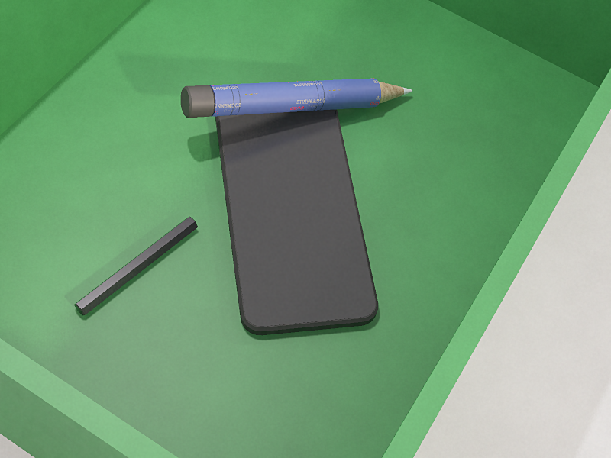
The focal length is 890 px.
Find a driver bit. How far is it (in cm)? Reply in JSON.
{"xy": [135, 266], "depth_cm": 47.4}
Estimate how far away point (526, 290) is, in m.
0.505
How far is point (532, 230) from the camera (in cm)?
38.1
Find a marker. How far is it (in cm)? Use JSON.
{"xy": [286, 97], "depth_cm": 51.5}
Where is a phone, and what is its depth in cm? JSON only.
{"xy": [294, 223], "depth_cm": 49.8}
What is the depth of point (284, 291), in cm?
47.6
